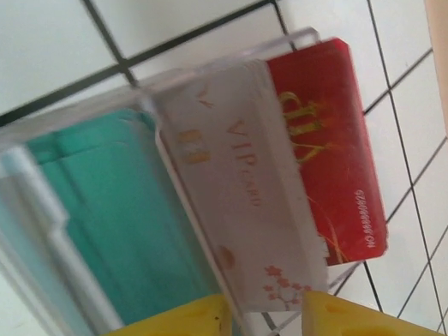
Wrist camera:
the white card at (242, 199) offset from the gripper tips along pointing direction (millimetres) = 32
